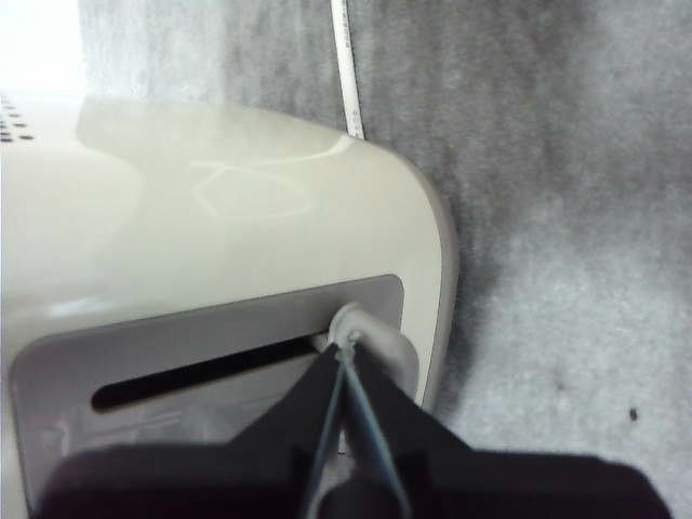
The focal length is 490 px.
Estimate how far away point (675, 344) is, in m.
0.138
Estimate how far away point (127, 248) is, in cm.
11.5
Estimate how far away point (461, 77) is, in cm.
18.4
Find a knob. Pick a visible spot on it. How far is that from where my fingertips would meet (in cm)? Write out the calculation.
Where the fingertips would meet: at (354, 352), depth ≈ 13.4 cm
Knob: at (362, 331), depth ≈ 13.9 cm
Ahead = object depth - fingertip depth = 13.9 - 13.4 = 0.5 cm
Right of the fingertips ≈ 0.2 cm
Down from the fingertips ≈ -0.5 cm
Distance = sqrt(ahead^2 + right^2 + down^2) = sqrt(0.5^2 + 0.2^2 + (-0.5)^2) = 0.7 cm
